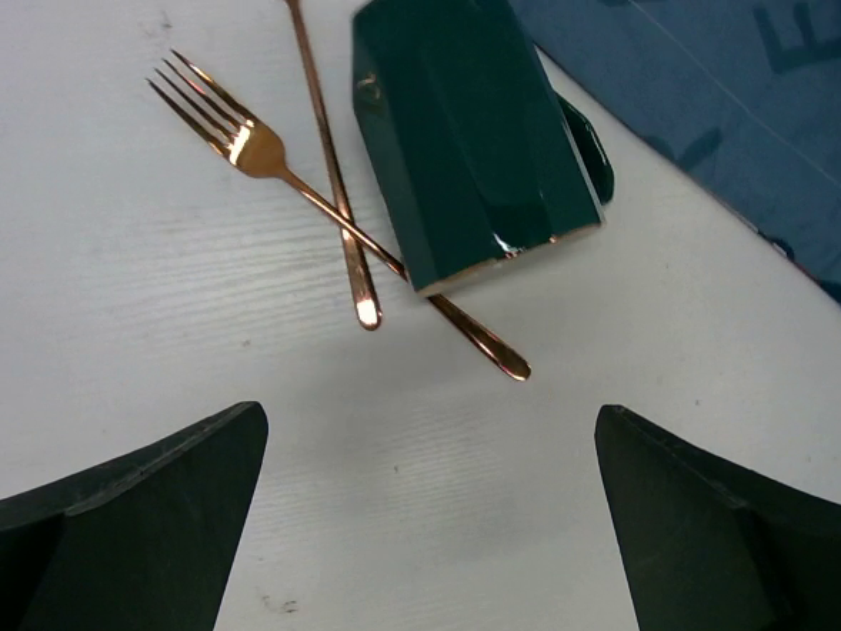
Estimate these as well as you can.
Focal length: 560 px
Suppose a bug flipped the camera feed horizontally. Would the dark green mug @ <493, 170> then show up to the right or left of the copper fork @ <226, 124>? Left
Between the dark green mug @ <493, 170> and the copper fork @ <226, 124>, which has the smaller pixel column number, counting from the image's left edge: the copper fork @ <226, 124> or the dark green mug @ <493, 170>? The copper fork
